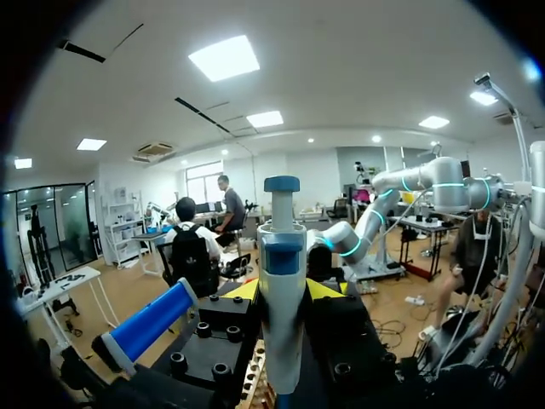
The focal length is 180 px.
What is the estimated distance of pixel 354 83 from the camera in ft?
6.014

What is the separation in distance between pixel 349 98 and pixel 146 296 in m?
4.319

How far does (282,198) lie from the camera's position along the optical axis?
0.268 feet

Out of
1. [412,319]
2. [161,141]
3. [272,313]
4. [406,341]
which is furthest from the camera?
[161,141]

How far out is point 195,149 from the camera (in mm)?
3971

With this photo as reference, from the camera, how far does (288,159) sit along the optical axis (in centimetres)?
537.0

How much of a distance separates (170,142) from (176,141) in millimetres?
141

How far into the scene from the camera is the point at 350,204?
5.053 meters

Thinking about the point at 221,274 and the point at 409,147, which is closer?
the point at 221,274

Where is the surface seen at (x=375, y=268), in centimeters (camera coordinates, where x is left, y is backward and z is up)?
(-132.2, -219.1, -77.3)

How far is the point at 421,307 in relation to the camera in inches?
49.92

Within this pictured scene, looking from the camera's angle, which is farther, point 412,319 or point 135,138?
point 135,138

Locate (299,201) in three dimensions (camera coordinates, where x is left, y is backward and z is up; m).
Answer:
(-0.552, -5.435, 0.355)

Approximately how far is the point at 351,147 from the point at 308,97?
11.012ft

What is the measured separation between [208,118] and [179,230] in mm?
2114

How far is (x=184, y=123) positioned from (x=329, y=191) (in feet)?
14.127

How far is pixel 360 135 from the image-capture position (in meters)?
3.932

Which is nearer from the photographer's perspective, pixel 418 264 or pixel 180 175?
pixel 418 264

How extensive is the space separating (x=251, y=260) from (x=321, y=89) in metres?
3.161

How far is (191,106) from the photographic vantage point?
2035mm

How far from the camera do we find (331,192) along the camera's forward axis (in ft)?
17.509

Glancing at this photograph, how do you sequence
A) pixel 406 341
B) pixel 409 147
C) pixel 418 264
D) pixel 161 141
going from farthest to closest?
pixel 409 147
pixel 161 141
pixel 418 264
pixel 406 341

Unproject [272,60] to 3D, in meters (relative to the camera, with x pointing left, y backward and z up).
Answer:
(0.085, -1.388, 1.608)
